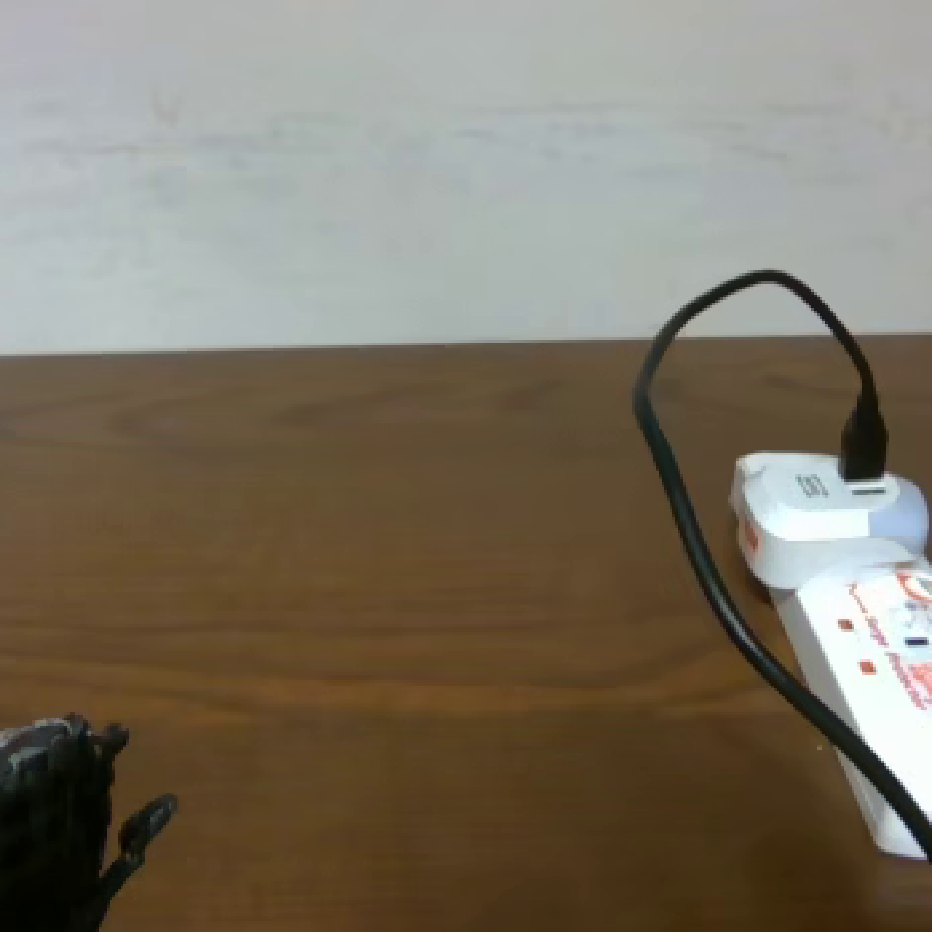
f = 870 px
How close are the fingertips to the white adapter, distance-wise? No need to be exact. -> 25 centimeters
